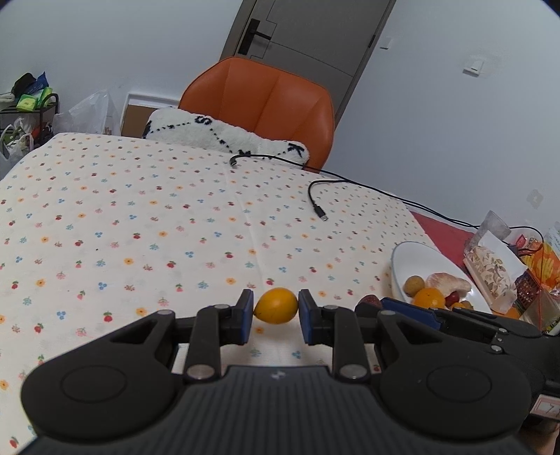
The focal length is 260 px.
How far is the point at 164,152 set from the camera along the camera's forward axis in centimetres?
35.3

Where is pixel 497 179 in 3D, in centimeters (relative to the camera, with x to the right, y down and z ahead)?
(80.8, -20.0, 68.5)

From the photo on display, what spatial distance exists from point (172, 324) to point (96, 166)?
0.29 meters

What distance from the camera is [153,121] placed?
0.63m

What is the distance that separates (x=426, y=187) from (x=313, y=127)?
2.069 ft

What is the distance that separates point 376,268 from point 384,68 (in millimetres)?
1514

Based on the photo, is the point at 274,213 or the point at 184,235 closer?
the point at 184,235

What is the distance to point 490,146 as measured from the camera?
0.70 metres

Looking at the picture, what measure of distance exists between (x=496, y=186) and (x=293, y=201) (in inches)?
33.50

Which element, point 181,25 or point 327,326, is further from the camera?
point 181,25

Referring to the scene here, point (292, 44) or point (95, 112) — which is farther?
point (292, 44)

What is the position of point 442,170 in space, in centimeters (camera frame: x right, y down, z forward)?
(70.6, -27.2, 93.0)

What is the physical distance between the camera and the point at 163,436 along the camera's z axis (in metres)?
0.04

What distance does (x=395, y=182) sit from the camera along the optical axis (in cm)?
119.1

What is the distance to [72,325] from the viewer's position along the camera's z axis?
129 millimetres

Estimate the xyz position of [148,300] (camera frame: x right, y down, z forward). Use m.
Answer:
(-0.097, 0.050, 0.173)

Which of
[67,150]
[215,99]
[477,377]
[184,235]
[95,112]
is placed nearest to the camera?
[477,377]

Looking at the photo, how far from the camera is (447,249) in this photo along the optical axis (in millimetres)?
483

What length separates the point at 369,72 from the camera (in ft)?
4.56

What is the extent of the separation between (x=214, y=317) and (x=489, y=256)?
559mm

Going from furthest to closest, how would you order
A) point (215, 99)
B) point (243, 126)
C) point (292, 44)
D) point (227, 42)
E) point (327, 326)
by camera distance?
point (292, 44), point (227, 42), point (243, 126), point (215, 99), point (327, 326)

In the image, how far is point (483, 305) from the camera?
0.29 meters

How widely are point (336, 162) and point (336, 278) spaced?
1529mm
